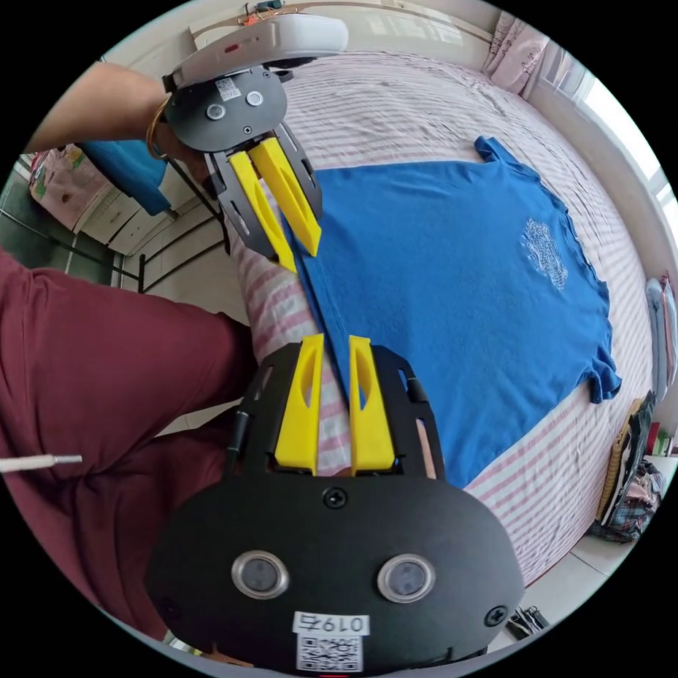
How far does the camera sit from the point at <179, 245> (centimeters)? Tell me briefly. Depth: 82.1 cm.
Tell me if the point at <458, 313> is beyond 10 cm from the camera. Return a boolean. true
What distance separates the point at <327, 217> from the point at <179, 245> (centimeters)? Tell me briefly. Straight line: 108.1 cm.
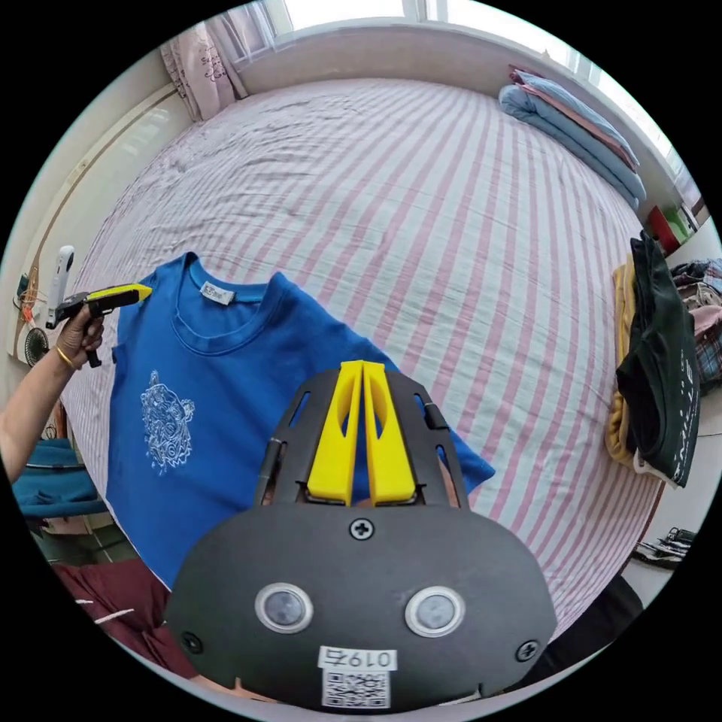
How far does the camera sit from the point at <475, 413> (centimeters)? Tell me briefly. Depth: 16.9 cm.
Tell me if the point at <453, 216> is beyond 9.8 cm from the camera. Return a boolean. true
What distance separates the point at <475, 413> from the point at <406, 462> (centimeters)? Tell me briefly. Straight line: 13.4 cm.
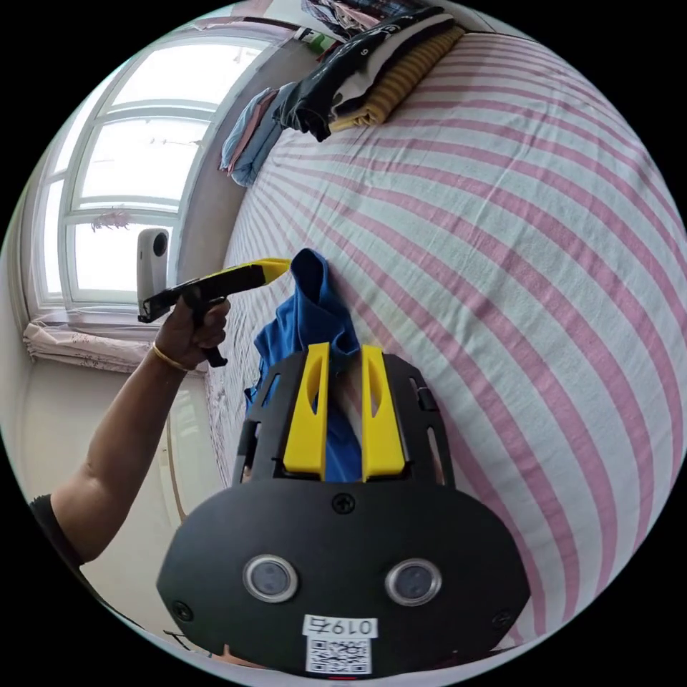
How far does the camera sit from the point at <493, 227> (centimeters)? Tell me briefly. Depth: 9.1 cm.
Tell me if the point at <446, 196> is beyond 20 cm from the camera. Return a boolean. false
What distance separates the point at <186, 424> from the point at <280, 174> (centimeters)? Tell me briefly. Straight line: 183.9 cm.
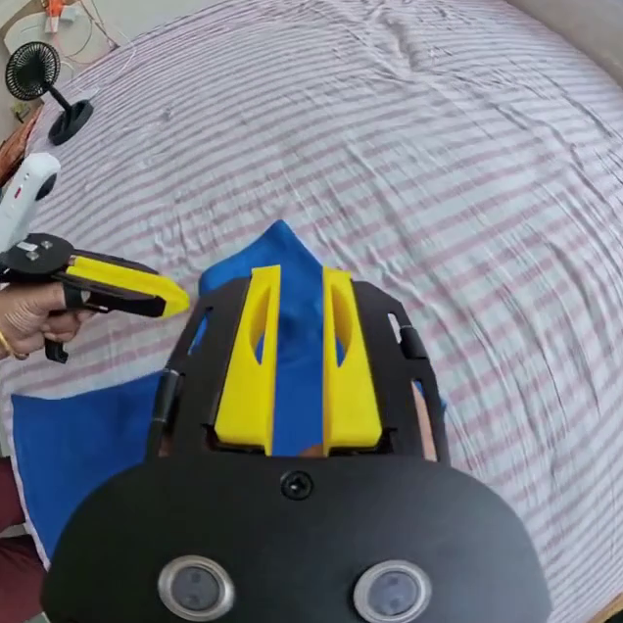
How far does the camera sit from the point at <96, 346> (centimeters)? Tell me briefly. Depth: 29.6 cm.
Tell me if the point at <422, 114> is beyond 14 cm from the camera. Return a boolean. true
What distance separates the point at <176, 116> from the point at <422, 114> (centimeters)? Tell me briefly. Straight line: 43.9 cm.
